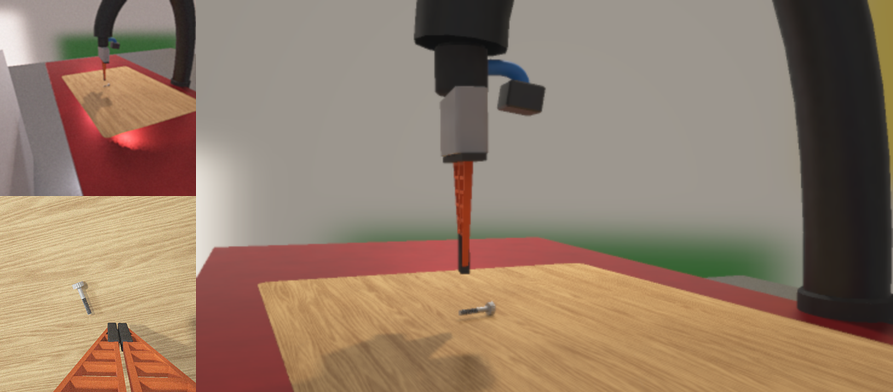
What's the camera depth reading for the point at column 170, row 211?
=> 17.0 cm
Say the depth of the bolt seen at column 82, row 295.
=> 17.7 cm
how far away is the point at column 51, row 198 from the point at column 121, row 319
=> 14.2 cm
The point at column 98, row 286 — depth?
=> 18.3 cm
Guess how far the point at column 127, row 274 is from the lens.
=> 18.0 cm
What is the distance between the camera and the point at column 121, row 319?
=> 18.8 cm
